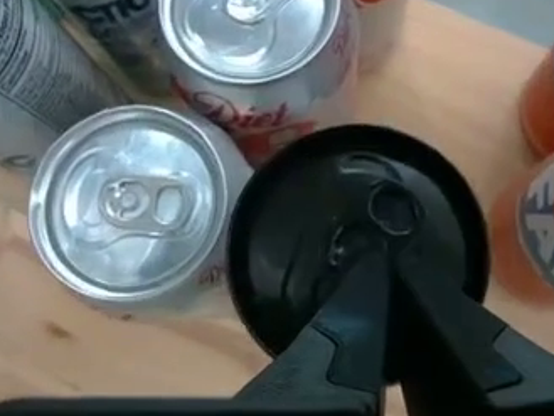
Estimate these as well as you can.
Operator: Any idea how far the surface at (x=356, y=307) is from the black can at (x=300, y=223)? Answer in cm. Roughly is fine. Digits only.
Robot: 4
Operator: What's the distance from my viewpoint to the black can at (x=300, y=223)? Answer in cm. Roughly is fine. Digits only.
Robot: 12
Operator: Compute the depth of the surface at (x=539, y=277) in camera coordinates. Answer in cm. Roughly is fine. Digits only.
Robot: 19
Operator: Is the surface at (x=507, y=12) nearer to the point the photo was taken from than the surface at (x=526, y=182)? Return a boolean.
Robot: false
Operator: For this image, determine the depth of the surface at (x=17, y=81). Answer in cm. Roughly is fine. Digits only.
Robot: 17
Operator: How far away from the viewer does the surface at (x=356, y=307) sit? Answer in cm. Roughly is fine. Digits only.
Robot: 8
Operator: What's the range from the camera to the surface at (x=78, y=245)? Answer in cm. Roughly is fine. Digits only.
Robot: 15
